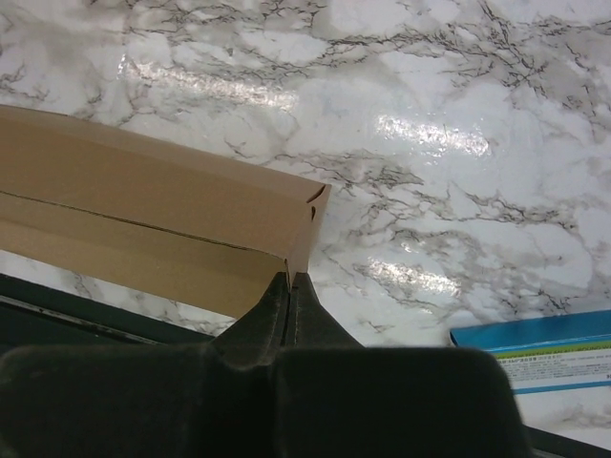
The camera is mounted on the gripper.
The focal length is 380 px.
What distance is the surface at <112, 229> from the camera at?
176 millimetres
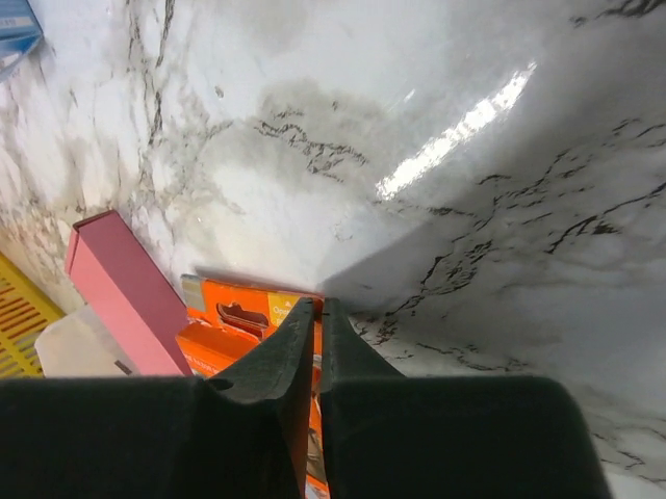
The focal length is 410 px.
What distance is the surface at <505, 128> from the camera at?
85 millimetres
